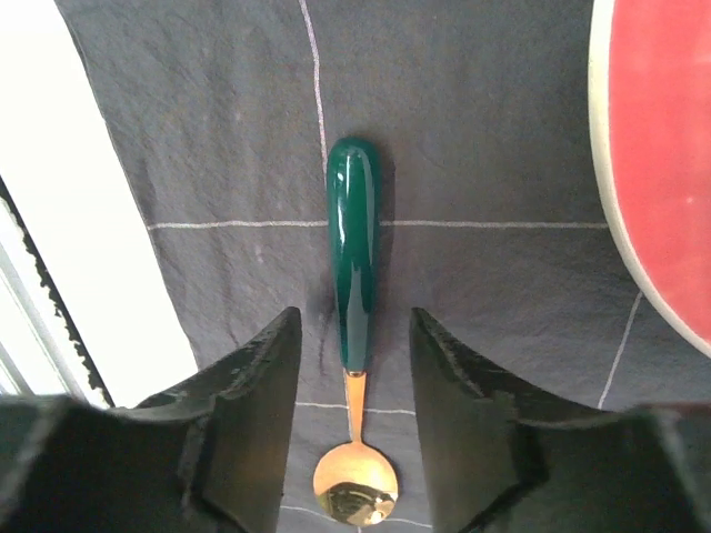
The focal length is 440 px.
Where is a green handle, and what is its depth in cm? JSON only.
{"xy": [353, 166], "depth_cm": 11.9}
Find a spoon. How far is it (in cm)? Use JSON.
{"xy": [353, 476], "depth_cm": 20.0}
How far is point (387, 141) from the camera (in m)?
0.122
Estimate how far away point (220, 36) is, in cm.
11.4
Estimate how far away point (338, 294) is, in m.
0.143
